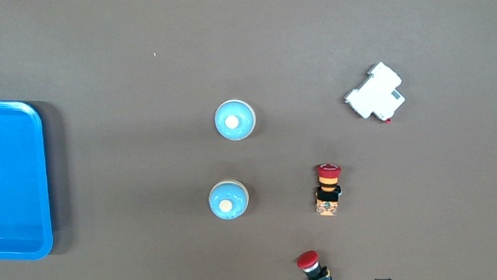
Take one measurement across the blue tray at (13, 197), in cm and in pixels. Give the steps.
Real span: about 26.3 cm
Edge pixels: (15, 102), (15, 259)
Span in the image = 259 - 102 = 157 px
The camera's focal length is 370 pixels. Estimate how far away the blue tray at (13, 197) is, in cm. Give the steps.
Distance from the camera = focal length * real span / span in the image = 370 * 26.3 / 157 = 62.0 cm
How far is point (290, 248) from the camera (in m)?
0.630
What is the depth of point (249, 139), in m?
0.600
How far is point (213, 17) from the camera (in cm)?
56.9
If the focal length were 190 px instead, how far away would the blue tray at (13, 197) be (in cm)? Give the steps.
Distance from the camera = focal length * real span / span in the image = 190 * 26.3 / 157 = 31.8 cm
